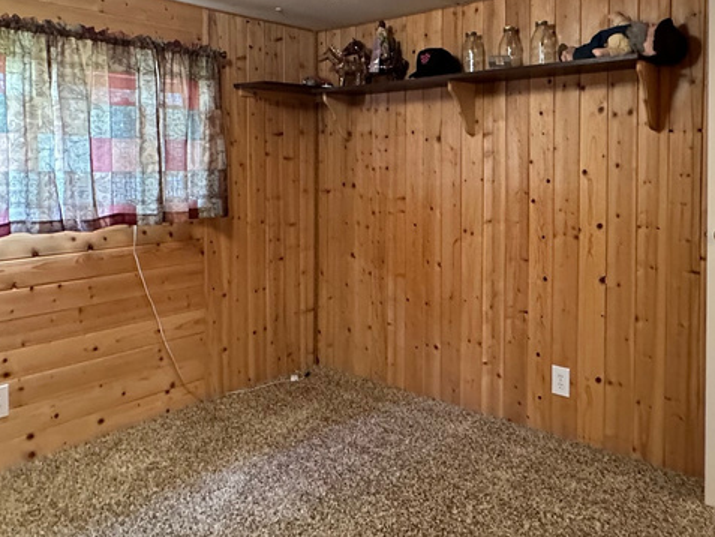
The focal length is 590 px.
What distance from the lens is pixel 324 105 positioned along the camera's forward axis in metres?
3.81

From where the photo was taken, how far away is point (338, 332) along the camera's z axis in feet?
13.2

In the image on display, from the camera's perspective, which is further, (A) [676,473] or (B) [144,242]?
(B) [144,242]

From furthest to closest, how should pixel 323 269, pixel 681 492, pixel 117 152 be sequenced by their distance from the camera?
pixel 323 269 → pixel 117 152 → pixel 681 492

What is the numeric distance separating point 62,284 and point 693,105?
2.97m

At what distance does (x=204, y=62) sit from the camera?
3.21 meters

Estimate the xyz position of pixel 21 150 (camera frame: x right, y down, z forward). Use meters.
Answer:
(-1.44, -0.54, 2.67)

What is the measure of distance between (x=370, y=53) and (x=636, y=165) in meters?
1.75

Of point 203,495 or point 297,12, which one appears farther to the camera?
point 297,12

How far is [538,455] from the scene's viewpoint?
9.29 feet

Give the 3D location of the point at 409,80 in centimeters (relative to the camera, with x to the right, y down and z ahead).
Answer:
(30, -103, 306)

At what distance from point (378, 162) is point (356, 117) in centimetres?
34

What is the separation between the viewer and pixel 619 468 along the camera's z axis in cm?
268

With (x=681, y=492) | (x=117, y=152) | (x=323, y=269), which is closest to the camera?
(x=681, y=492)

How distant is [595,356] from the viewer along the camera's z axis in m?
2.84

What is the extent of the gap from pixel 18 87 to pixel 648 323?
9.75 feet

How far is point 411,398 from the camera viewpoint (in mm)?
3580

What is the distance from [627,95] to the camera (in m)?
2.55

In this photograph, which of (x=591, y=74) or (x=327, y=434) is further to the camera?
(x=327, y=434)

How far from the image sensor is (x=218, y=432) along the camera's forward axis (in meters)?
3.19

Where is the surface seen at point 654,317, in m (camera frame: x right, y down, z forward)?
(1.35, 0.20, 2.62)

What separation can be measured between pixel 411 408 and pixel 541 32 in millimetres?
2121

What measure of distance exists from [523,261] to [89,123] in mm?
2237
